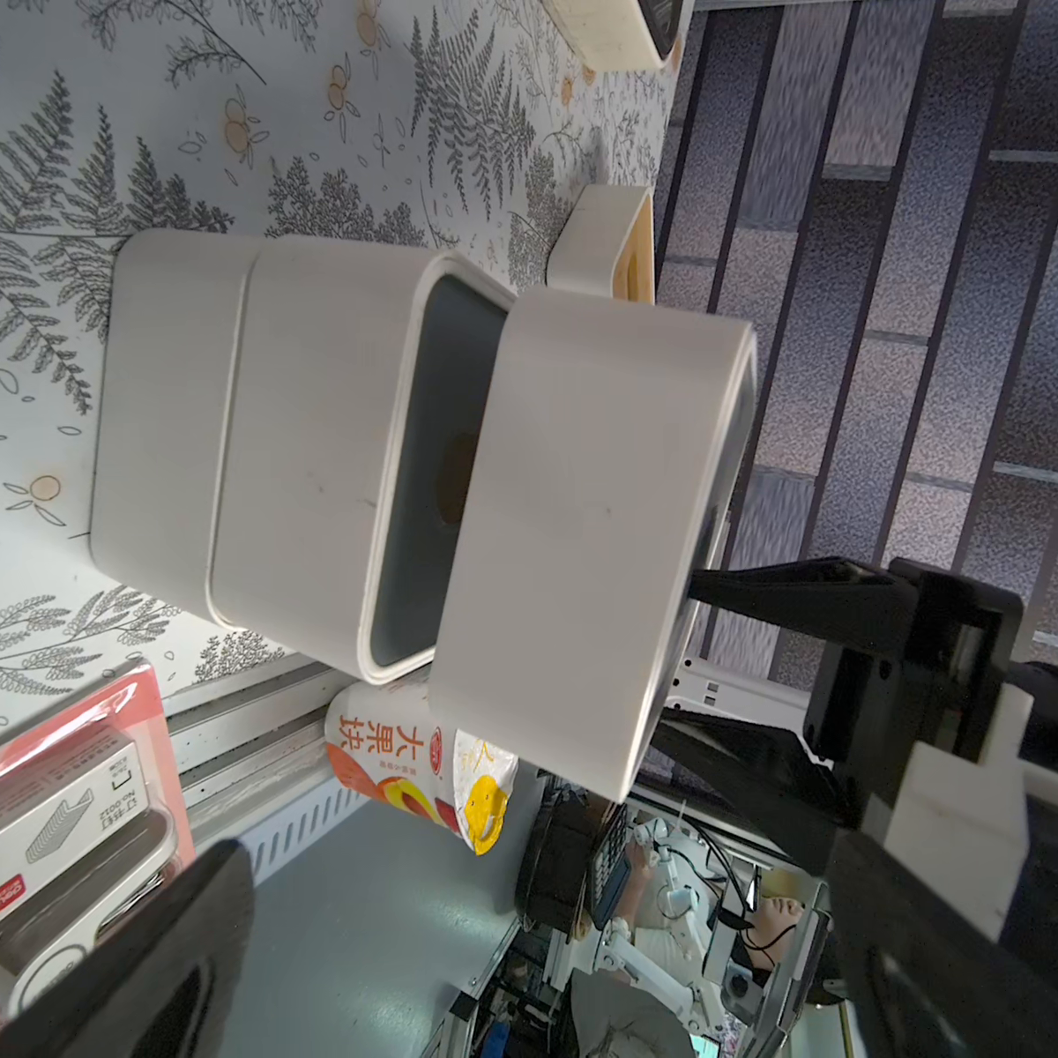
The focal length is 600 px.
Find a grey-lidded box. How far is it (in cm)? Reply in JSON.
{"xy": [595, 530], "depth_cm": 14.6}
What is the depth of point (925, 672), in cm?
18.1
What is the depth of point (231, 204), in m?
0.232
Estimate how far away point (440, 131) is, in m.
0.340
